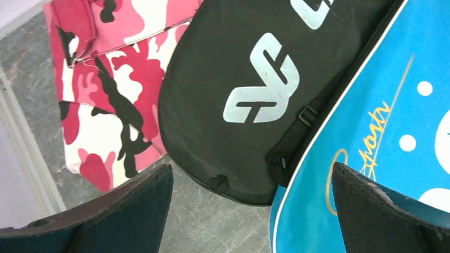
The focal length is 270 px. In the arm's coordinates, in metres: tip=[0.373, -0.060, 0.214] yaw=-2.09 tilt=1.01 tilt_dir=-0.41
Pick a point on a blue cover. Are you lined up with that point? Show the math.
Blue cover: pixel (420, 125)
Going straight down, the gripper lands at: (278, 169)
Error right in the image ≈ 0.153 m
Error up in the image ≈ 0.045 m
Image right, in the arm's axes = (cos(yaw), sin(yaw)) = (cos(-2.09), sin(-2.09)) = (-0.496, -0.868)
Image up, in the arm's axes = (-sin(yaw), cos(yaw)) = (0.868, -0.496)
Move = error right × image right + error up × image up = 0.153 × (-0.496, -0.868) + 0.045 × (0.868, -0.496) = (-0.037, -0.155) m
New position = tip + move = (0.373, -0.060) + (-0.037, -0.155) = (0.336, -0.215) m
Distance to move = √((-0.037)² + (-0.155)²) = 0.159 m
Lined up (within 0.02 m)? 0.159 ≥ 0.02, so no
